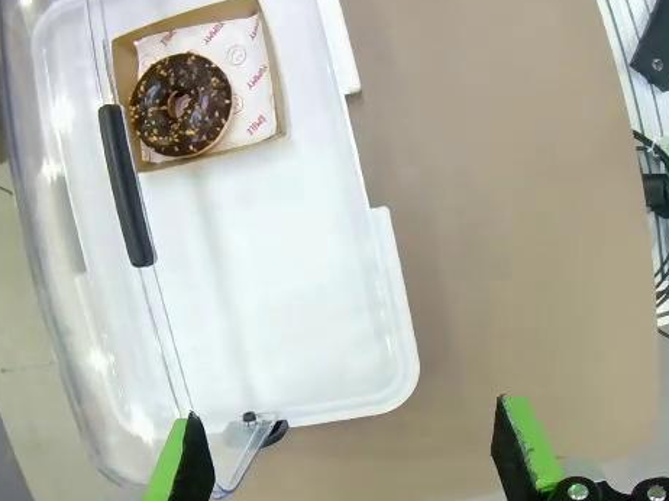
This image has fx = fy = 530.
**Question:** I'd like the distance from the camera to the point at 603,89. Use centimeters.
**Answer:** Approximately 43.1 cm.

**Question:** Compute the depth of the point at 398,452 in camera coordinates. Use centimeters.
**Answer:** Roughly 48.8 cm.

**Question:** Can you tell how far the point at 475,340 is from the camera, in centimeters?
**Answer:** I'd estimate 46.9 cm.

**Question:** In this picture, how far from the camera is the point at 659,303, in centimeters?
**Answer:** It's roughly 54.4 cm from the lens.

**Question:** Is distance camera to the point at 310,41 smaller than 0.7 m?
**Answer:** yes

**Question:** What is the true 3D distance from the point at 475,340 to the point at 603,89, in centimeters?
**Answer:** Approximately 26.5 cm.

